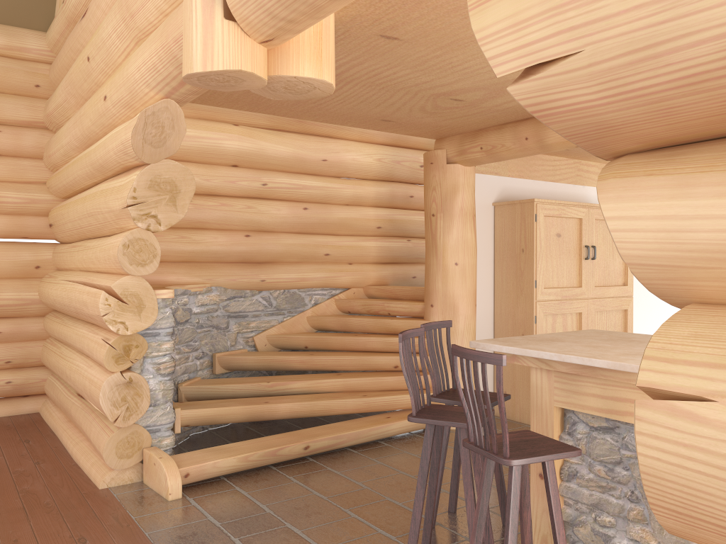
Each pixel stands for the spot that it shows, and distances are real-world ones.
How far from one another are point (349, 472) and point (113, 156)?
3.08 m

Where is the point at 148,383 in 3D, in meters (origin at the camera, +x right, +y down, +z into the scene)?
(-1.71, 0.89, 5.01)

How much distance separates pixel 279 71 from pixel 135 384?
2.89 meters

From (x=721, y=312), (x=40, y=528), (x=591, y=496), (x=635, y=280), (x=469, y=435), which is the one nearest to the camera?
(x=721, y=312)

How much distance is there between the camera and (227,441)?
6.06 m

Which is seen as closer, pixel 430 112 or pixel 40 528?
pixel 40 528

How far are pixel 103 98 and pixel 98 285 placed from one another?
57.1 inches

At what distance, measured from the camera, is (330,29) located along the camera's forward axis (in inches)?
127

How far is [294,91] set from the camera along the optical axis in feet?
11.0

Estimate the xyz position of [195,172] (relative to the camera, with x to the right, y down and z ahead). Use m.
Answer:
(-1.70, -1.01, 6.37)

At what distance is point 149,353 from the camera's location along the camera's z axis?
197 inches

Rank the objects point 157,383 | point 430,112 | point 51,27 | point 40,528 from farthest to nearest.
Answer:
point 51,27
point 430,112
point 157,383
point 40,528

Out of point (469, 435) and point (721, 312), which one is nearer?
point (721, 312)

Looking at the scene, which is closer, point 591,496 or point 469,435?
point 469,435

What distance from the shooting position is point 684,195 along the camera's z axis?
1.18 m

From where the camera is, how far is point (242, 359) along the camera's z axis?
6.49 m

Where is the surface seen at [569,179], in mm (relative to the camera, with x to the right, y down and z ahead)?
(2585, -1157, 7865)

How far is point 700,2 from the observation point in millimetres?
1026

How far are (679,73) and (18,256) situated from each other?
7.54 metres

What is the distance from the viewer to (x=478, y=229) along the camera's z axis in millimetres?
6984

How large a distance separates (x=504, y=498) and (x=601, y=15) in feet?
11.6

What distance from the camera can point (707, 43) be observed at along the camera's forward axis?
104 cm

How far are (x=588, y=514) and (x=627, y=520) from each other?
24cm
